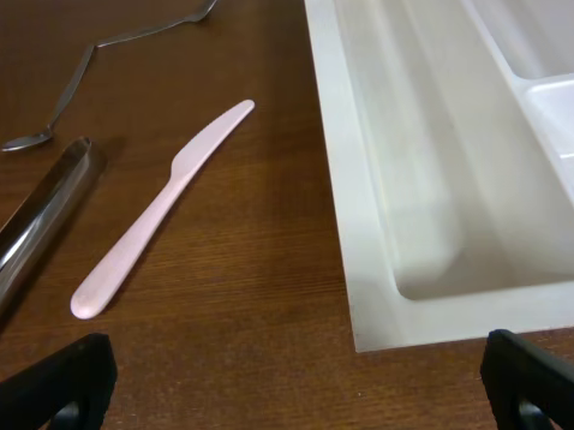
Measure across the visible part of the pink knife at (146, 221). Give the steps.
True span ≈ 16.6 cm
Endpoints: (76, 317), (233, 106)
Span in pixels = sqrt((233 - 76)^2 + (317 - 106)^2) = 263 px
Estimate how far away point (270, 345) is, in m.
0.191
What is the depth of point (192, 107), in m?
0.289
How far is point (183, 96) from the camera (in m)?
0.298
